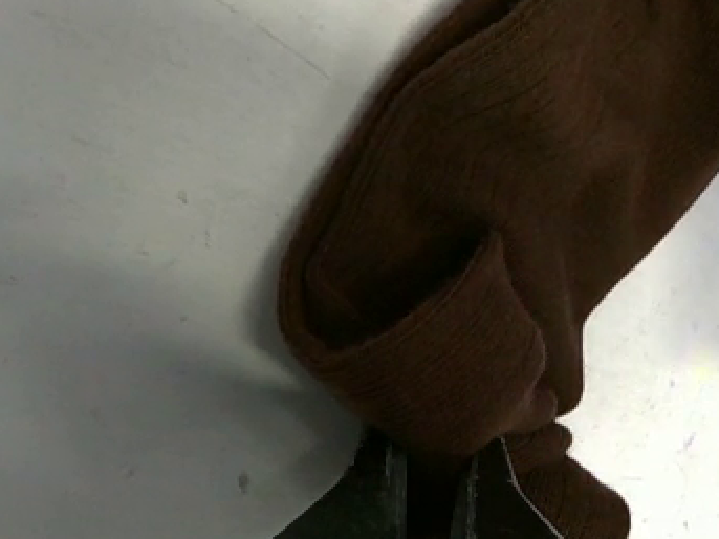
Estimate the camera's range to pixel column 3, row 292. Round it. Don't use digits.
Twelve centimetres.
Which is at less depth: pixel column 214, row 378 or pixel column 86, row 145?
Pixel column 86, row 145.
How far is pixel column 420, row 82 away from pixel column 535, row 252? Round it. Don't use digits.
Four centimetres.
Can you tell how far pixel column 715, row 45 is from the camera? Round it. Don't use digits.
Seventeen centimetres.
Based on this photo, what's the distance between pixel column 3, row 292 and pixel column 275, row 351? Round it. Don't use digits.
Five centimetres.
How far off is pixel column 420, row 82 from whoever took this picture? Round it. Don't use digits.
Fourteen centimetres.
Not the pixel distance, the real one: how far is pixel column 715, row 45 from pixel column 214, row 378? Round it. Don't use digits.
Twelve centimetres.
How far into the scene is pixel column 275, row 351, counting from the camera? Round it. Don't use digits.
Fifteen centimetres.
